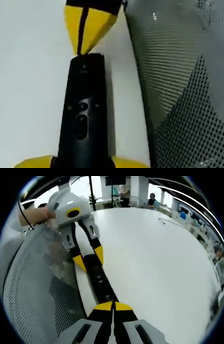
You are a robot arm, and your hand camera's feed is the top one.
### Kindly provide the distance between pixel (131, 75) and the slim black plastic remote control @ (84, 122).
8.8 cm.

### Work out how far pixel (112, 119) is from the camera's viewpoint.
15.7 cm.

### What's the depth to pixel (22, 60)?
19.3 cm.

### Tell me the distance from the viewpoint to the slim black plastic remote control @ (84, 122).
12.6 cm.

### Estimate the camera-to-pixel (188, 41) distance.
17.8 cm.

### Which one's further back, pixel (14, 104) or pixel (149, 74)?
Pixel (149, 74).

